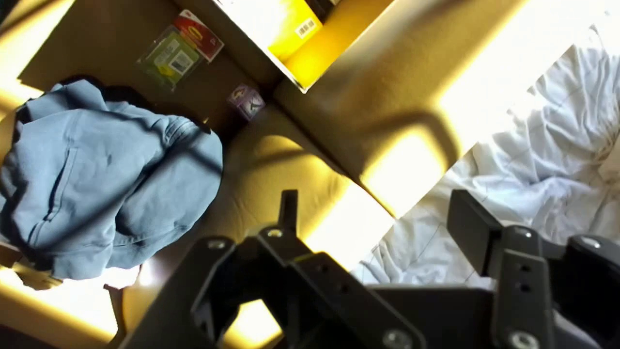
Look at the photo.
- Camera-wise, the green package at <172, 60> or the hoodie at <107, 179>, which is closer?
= hoodie
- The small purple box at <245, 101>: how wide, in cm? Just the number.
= 8
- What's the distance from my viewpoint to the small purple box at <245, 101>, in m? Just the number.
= 0.90
